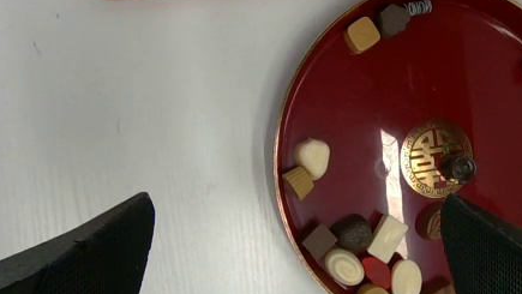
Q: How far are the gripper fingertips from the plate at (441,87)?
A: 0.305 m from the fingertips.
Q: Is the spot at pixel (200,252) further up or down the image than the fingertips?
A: In the image, the spot at pixel (200,252) appears further down.
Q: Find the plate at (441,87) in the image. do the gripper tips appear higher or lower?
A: In the image, the gripper tips appear lower than the plate at (441,87).
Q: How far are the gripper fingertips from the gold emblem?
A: 0.296 m from the fingertips.
